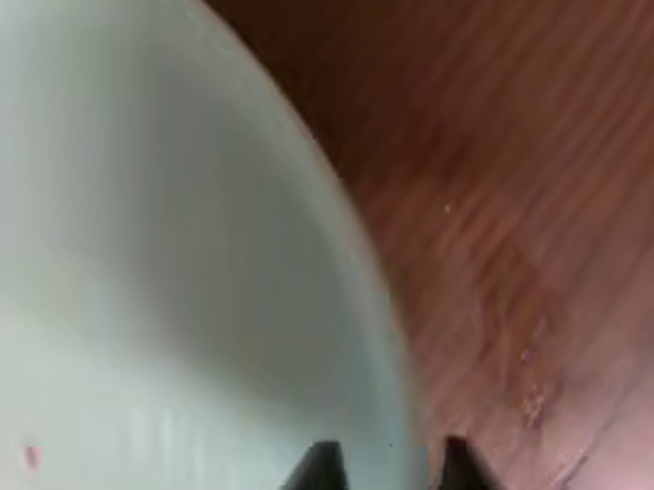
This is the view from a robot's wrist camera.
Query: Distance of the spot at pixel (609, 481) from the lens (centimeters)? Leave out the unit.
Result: 15.9
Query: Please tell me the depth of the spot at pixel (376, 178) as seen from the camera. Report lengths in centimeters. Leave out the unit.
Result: 16.1
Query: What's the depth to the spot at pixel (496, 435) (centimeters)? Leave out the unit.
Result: 16.2
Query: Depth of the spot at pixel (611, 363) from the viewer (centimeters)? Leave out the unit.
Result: 15.7
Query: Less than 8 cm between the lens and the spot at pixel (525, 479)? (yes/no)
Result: No.
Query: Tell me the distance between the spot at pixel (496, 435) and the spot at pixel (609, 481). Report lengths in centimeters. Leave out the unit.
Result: 2.5
